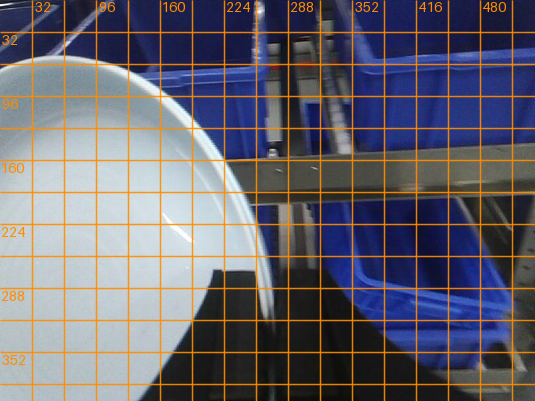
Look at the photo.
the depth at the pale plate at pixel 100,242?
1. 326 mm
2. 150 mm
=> 2
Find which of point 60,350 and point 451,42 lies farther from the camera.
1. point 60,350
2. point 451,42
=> 2
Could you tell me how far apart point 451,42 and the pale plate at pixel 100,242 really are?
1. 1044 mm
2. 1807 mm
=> 1
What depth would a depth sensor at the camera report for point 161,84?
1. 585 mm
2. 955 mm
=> 1
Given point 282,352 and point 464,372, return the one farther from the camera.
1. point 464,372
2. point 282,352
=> 1
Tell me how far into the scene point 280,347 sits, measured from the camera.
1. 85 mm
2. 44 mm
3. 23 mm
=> 1
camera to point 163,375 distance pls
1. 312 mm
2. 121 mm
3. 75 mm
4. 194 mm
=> 3
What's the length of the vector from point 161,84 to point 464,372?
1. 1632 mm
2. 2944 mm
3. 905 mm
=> 3
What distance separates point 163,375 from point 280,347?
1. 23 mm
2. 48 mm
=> 1
